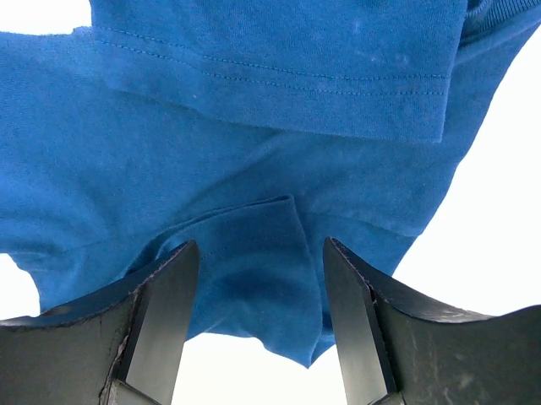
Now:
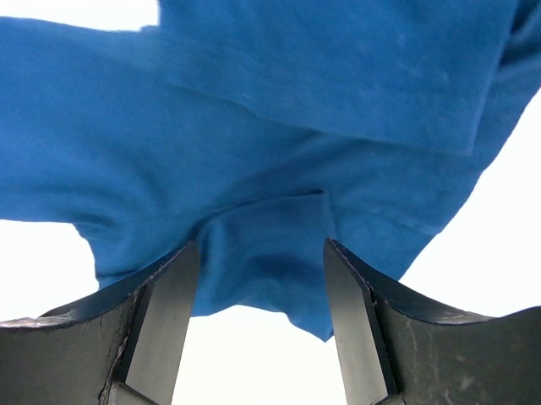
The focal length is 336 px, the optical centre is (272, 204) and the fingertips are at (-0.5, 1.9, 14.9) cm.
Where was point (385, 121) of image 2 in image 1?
[348, 113]
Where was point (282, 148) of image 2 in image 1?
[241, 153]
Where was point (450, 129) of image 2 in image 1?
[418, 117]
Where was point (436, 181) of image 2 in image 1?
[410, 178]
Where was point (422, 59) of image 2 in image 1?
[380, 44]
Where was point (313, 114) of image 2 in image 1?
[269, 111]
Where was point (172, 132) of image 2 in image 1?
[118, 143]
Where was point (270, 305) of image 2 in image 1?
[242, 329]
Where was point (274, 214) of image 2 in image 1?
[239, 226]
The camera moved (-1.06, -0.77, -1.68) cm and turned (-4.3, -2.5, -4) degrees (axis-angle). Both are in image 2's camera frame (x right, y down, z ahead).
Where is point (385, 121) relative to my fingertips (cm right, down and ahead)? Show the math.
Match in image 1: (348, 113)
Lens distortion: small
Corrected for the turn = (348, 113) rotated by (4.3, 2.5, 4) degrees = (373, 90)
Disparity in y = 90 - 121 = -31 px
Pixels from centre = 90 - 204 = -114 px
Depth = (focal length * move down - pixels from centre * move ahead) / disparity = (336 * (-0.77) - (-114) * (-1.68)) / (-31) = (-258.72 - 191.52) / (-31) = -450.24 / (-31) = 14.5 cm
Right of the camera: about 5.0 cm
Down from the camera: about -3.7 cm
From the fingertips = (right, down, depth) - fingertips = (5.0, -3.7, 14.5) - (-0.5, 1.9, 14.9) = (5.5, -5.6, -0.4) cm
Would closing now pinch that exact spot? no
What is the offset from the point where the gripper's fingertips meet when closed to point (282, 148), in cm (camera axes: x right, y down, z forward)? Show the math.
Match in image 1: (241, 153)
Lens distortion: small
Corrected for the turn = (241, 153) rotated by (4.3, 2.5, 4) degrees = (260, 125)
Disparity in y = 125 - 148 = -23 px
Pixels from centre = 125 - 204 = -79 px
Depth = (focal length * move down - pixels from centre * move ahead) / disparity = (336 * (-0.77) - (-79) * (-1.68)) / (-23) = (-258.72 - 132.72) / (-23) = -391.44 / (-23) = 17.0 cm
Right of the camera = (x - centre x) * depth / focal length = (282 - 272) * 17.0 / 336 = 0.5 cm
Down from the camera = (y - centre y) * depth / focal length = (148 - 204) * 17.0 / 336 = -2.8 cm
From the fingertips = (right, down, depth) - fingertips = (0.5, -2.8, 17.0) - (-0.5, 1.9, 14.9) = (1.0, -4.7, 2.1) cm
Would closing now pinch that exact spot? no
